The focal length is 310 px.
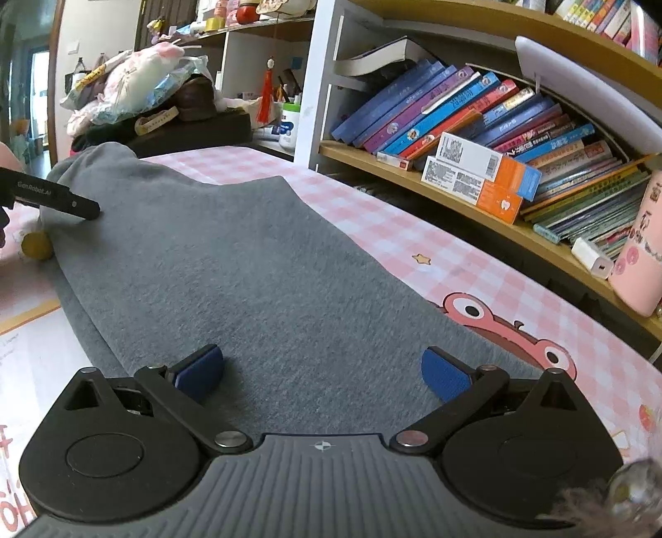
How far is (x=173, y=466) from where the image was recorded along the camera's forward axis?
0.044 metres

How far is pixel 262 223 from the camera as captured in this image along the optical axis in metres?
0.234

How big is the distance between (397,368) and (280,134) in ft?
1.875

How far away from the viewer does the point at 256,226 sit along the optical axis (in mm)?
225

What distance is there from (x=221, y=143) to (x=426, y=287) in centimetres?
52.6

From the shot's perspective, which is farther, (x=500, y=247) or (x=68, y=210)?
(x=500, y=247)

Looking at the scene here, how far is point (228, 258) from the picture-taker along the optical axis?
18.8 cm

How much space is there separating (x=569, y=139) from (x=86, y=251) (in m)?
0.524

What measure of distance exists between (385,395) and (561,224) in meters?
0.372

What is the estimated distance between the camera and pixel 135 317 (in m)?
0.141

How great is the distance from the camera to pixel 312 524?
36mm

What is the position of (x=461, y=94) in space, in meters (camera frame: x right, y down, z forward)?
(0.203, -0.264, 0.358)

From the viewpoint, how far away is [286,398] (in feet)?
0.391

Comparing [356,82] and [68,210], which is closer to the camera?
[68,210]

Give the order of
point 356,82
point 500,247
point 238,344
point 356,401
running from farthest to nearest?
1. point 356,82
2. point 500,247
3. point 238,344
4. point 356,401

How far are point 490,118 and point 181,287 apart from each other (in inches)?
17.02

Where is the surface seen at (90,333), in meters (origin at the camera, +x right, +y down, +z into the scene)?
(-0.123, 0.030, 0.130)

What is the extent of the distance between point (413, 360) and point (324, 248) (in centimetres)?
10.5

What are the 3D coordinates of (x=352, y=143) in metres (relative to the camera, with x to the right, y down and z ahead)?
(0.057, -0.240, 0.522)

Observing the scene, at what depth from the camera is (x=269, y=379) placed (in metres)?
0.126

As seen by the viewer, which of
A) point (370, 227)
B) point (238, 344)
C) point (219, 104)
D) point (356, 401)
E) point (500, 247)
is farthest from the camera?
point (219, 104)

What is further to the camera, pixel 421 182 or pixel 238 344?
pixel 421 182

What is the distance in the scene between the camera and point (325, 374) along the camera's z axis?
13.3 cm
